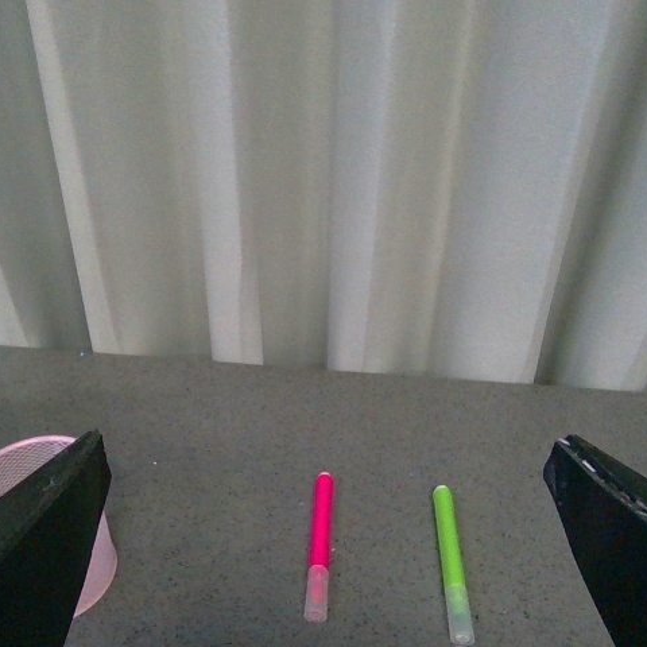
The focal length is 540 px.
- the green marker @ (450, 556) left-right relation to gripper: right
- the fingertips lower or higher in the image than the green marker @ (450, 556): higher
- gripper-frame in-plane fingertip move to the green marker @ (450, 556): right by 12.2 cm, down by 27.5 cm
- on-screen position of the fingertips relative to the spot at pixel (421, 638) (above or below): above
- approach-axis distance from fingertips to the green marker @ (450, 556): 18.4 cm
